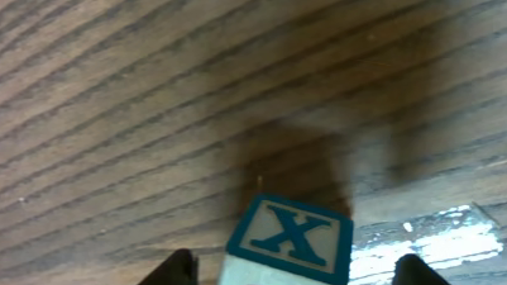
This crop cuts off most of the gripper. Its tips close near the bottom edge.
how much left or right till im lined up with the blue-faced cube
0.5 centimeters to the left
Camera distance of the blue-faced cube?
about 9.0 centimeters
